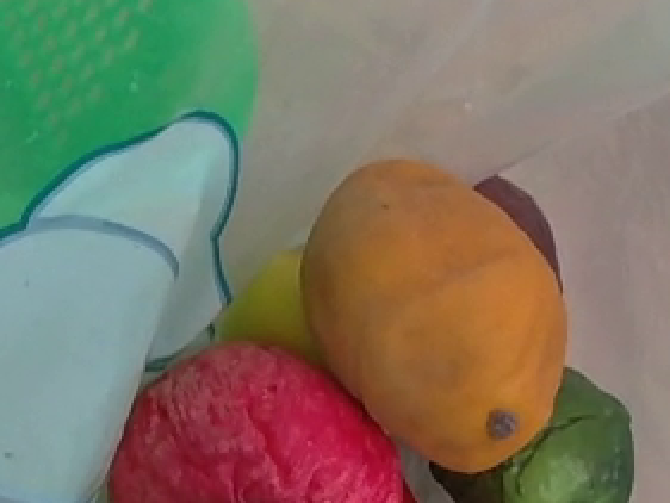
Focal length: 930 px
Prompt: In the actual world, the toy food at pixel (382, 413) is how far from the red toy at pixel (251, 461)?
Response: 3.3 centimetres

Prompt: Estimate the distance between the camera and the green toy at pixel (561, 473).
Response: 23.1 centimetres

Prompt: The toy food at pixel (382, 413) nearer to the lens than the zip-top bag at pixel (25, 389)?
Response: nope

